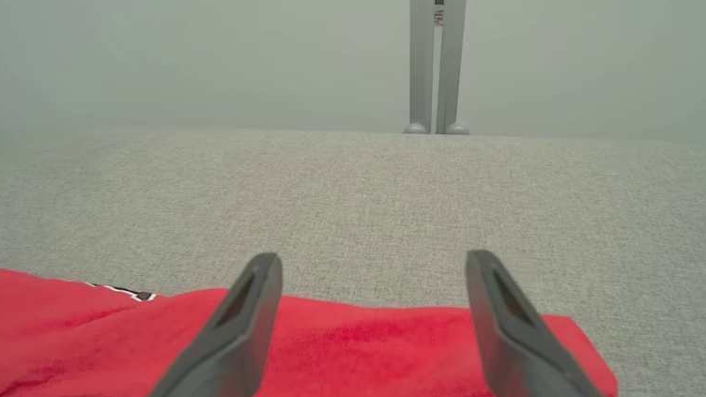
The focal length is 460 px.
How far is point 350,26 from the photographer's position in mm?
715

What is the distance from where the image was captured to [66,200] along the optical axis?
0.375m

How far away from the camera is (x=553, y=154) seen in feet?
1.343

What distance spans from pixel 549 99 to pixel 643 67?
13.0 cm

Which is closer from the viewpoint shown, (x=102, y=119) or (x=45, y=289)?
(x=45, y=289)

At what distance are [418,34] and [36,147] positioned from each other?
0.518 meters

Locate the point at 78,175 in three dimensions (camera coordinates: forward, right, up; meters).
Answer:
(0.412, -0.244, 0.020)

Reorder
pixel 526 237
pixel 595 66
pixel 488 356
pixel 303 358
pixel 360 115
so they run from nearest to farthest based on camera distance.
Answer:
pixel 488 356 < pixel 303 358 < pixel 526 237 < pixel 595 66 < pixel 360 115

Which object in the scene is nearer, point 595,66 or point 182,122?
point 595,66

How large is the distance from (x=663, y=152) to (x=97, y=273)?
462 mm

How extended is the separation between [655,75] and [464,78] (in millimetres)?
270

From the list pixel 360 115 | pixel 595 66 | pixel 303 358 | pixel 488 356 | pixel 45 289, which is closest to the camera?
pixel 488 356

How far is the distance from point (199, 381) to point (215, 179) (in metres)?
0.331

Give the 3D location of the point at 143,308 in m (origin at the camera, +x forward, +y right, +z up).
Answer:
(0.226, -0.104, -0.054)

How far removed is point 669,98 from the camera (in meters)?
0.679

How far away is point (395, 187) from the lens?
360 mm

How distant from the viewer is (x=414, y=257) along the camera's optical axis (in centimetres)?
28.6

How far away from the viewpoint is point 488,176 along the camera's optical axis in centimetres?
36.9

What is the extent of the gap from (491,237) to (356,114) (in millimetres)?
527

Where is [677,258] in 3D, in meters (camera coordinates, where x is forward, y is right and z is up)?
(0.278, 0.198, -0.037)

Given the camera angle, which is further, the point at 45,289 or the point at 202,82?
the point at 202,82

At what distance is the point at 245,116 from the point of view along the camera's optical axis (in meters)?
0.826

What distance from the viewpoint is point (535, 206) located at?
331 millimetres
